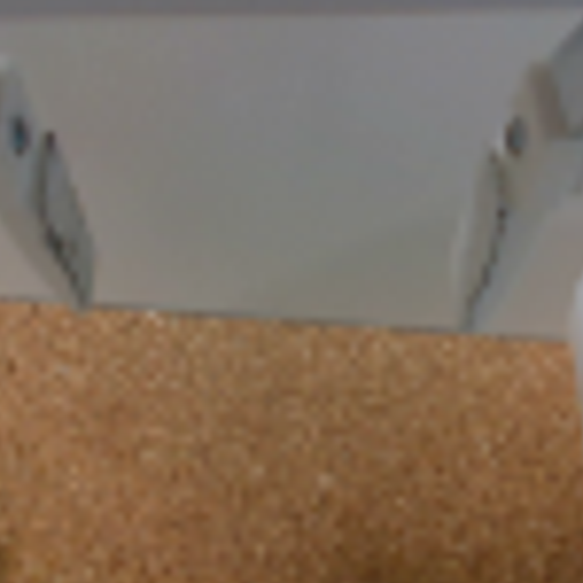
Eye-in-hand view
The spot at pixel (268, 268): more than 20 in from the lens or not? No.
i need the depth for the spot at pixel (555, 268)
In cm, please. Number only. 33.2
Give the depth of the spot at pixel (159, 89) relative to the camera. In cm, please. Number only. 33.0
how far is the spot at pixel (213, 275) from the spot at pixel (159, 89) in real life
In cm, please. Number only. 8.2
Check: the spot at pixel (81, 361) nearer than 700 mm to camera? Yes.
